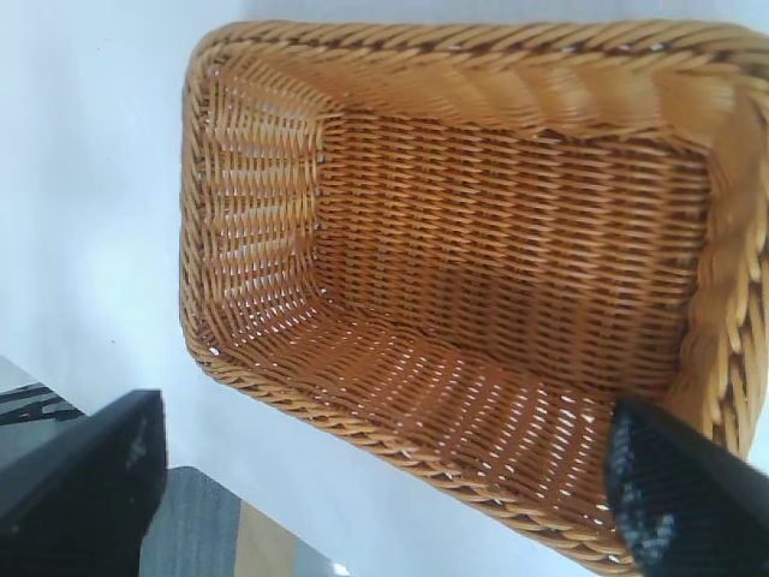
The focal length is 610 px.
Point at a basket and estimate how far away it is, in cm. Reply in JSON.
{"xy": [463, 235], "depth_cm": 33.7}
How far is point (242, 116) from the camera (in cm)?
34.2
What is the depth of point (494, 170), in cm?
32.2
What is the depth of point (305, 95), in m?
0.354
